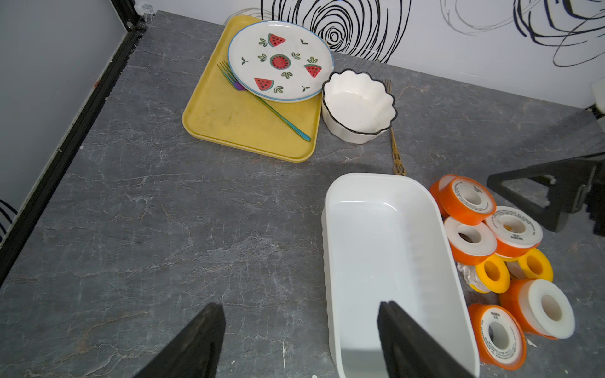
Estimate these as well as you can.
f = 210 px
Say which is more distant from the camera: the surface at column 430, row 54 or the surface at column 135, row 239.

My answer is the surface at column 430, row 54.

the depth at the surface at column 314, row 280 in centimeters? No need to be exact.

It's roughly 30 cm from the lens.

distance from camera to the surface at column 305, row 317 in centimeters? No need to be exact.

Around 28 cm.

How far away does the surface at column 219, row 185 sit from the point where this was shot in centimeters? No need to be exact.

The surface at column 219, row 185 sits about 32 cm away.

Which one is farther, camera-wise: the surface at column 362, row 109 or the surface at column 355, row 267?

That's the surface at column 362, row 109.

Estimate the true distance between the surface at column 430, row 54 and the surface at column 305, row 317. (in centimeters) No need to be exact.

59 cm

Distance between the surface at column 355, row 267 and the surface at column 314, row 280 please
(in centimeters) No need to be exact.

6 cm or so.

